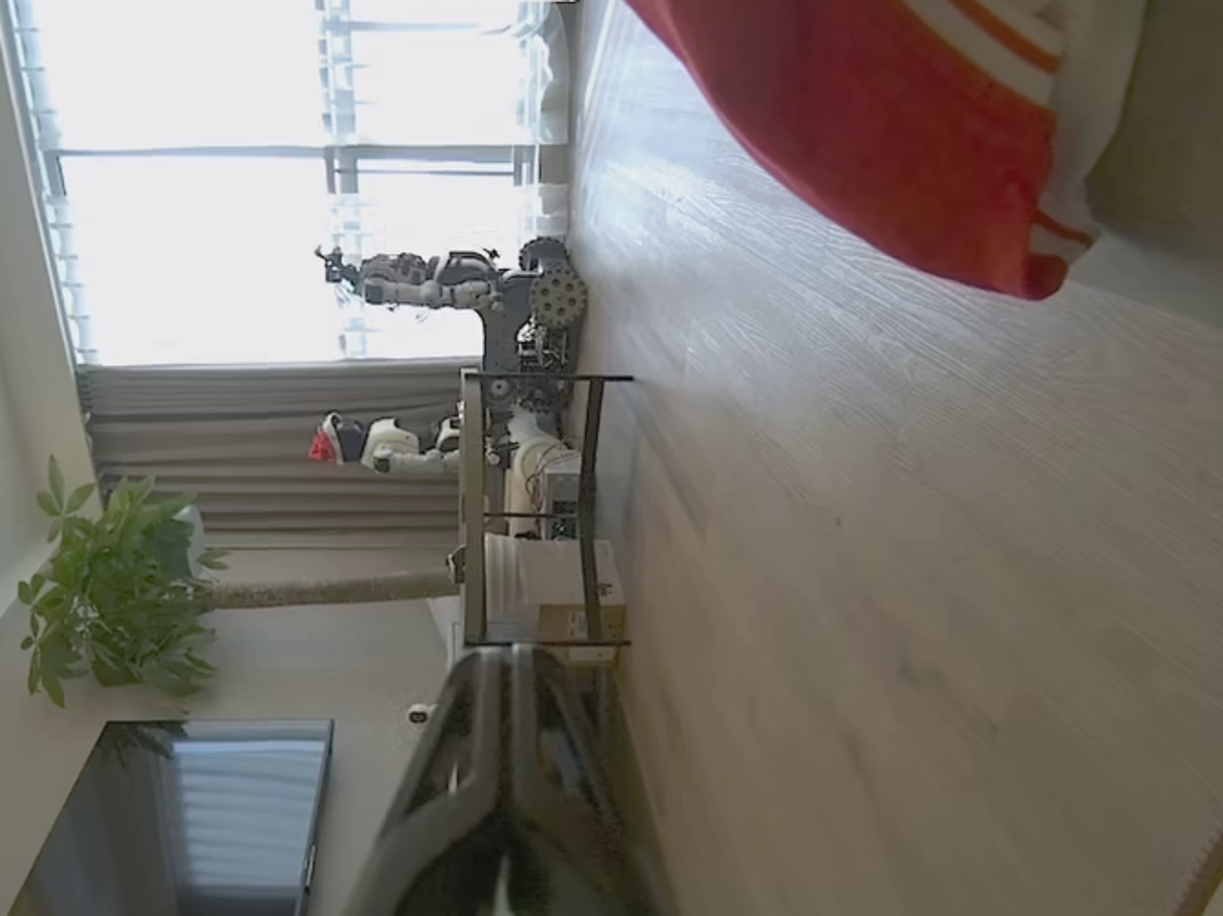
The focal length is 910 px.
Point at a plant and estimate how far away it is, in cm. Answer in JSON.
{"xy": [116, 596], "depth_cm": 369.0}
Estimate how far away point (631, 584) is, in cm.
254.4
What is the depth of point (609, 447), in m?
2.871
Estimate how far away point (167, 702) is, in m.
3.438
